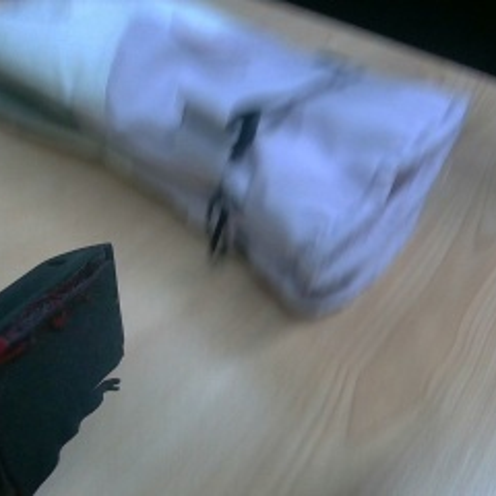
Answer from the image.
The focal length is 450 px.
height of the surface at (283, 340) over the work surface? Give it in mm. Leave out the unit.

0

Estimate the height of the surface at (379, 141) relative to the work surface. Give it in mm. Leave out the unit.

53

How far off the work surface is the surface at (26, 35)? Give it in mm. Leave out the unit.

52

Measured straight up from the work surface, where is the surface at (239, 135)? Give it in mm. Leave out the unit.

48

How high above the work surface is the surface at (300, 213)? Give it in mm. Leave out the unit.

40

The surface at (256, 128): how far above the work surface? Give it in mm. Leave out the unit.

51

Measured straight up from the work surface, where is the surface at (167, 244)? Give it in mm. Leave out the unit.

0

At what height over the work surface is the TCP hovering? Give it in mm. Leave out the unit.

67

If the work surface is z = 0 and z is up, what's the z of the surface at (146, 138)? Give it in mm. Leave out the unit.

32

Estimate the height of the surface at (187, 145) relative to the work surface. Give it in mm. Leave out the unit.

37

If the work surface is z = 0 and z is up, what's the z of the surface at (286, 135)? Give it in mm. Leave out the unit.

49

